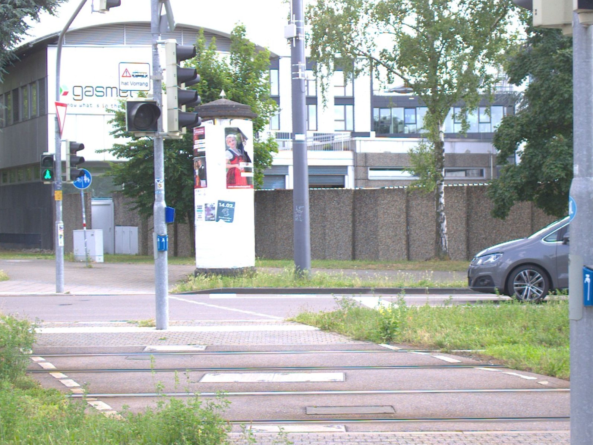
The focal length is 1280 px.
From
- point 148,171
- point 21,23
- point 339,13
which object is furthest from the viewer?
point 21,23

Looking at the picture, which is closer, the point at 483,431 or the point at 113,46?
the point at 483,431

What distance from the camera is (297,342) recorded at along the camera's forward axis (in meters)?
14.6

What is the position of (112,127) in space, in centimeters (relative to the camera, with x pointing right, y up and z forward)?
(-761, 392, 5269)

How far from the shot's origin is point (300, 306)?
20.6 metres

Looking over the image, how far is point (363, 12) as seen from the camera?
35.1 metres

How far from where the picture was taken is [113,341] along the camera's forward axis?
48.9 feet

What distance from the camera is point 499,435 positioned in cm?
837

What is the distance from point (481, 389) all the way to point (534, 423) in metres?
1.67

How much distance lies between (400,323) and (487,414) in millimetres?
5127

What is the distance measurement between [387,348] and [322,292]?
11.1 meters

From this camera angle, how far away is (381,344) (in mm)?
14380

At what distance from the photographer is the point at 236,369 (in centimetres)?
1226

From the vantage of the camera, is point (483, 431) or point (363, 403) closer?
point (483, 431)

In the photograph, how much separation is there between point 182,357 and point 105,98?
132ft

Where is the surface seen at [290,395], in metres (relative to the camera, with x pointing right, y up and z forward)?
(-0.04, -1.41, 10.53)

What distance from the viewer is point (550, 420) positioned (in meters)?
9.19

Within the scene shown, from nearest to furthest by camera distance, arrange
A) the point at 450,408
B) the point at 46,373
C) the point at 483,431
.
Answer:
the point at 483,431, the point at 450,408, the point at 46,373

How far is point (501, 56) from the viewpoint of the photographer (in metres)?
34.6

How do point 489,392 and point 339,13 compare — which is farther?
point 339,13

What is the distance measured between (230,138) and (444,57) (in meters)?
8.22

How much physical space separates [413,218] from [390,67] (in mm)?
5932

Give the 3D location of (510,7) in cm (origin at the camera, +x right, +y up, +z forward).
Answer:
(579, 578, 3464)
